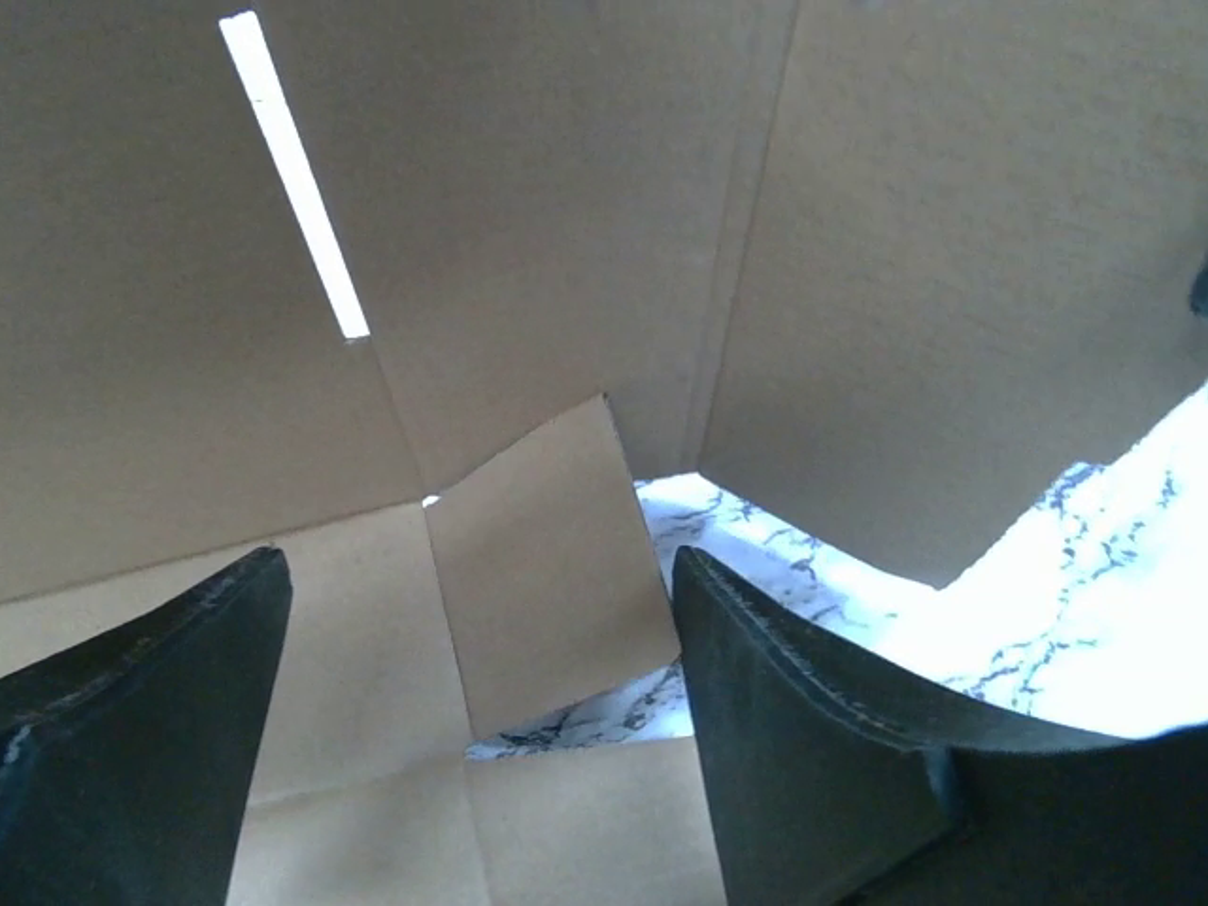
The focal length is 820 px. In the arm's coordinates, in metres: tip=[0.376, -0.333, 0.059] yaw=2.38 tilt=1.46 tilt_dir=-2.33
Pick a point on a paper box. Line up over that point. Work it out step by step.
Paper box: pixel (961, 136)
Where the gripper would land: (491, 636)
Gap right in the picture ≈ 0.060 m
Gap up in the picture ≈ 0.013 m
Picture right, in the arm's axes = (cos(yaw), sin(yaw)) = (cos(2.38), sin(2.38)) = (-0.724, 0.690)
Picture up, in the arm's axes = (-sin(yaw), cos(yaw)) = (-0.690, -0.724)
Move = gap right · picture right + gap up · picture up = 0.060 · (-0.724, 0.690) + 0.013 · (-0.690, -0.724) = (-0.052, 0.032) m
New position = tip + move = (0.376, -0.333) + (-0.052, 0.032) = (0.324, -0.301) m
Distance to move = √((-0.052)² + 0.032²) = 0.061 m
Lined up already (within 0.02 m)? 0.061 ≥ 0.02, so no
